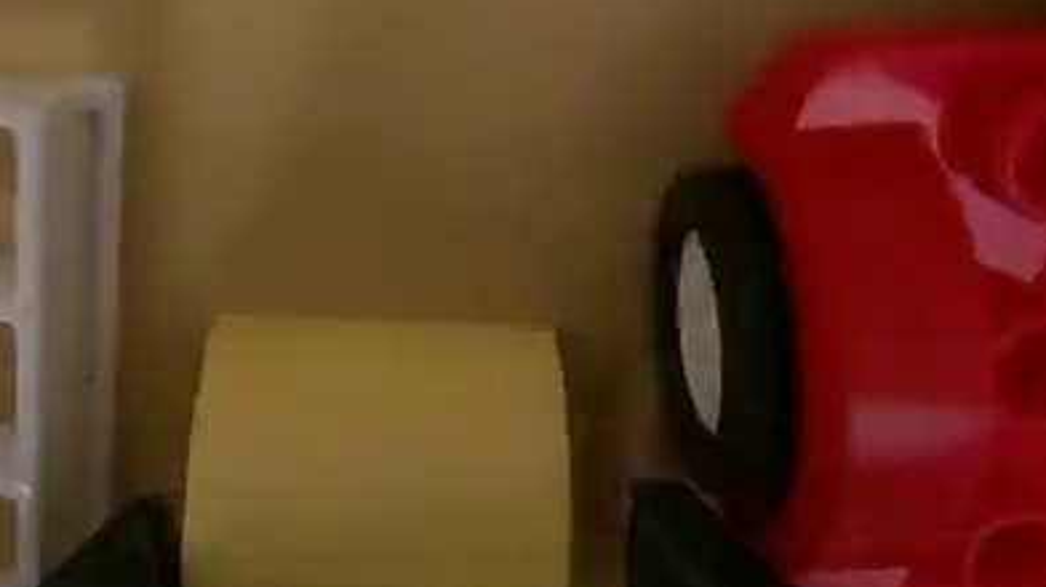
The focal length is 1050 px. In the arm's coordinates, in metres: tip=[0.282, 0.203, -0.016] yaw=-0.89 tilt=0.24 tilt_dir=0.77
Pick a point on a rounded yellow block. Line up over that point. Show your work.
Rounded yellow block: at (374, 438)
Going straight down, the gripper lands at: (409, 545)
Error right in the image ≈ -0.002 m
Error up in the image ≈ 0.015 m
Image right, in the arm's axes = (cos(yaw), sin(yaw)) = (cos(-0.89), sin(-0.89)) = (0.629, -0.777)
Image up, in the arm's axes = (-sin(yaw), cos(yaw)) = (0.777, 0.629)
Move = error right * image right + error up * image up = -0.002 * (0.629, -0.777) + 0.015 * (0.777, 0.629) = (0.010, 0.011) m
Target = tip + move = (0.282, 0.203) + (0.010, 0.011) = (0.292, 0.214) m
Length of the move = sqrt(0.010^2 + 0.011^2) = 0.015 m
Lined up to begin with (within 0.02 m)? 0.015 < 0.02, so yes
